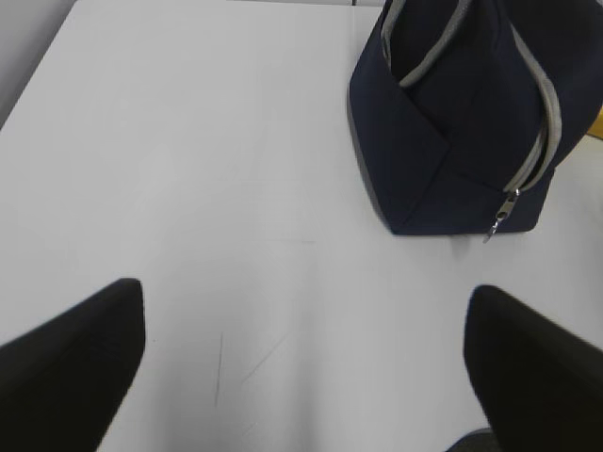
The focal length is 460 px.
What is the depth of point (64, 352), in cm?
8.3
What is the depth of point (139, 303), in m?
0.12
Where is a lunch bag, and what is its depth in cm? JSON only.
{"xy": [452, 122], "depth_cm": 29.3}
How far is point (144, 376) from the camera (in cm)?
27.2
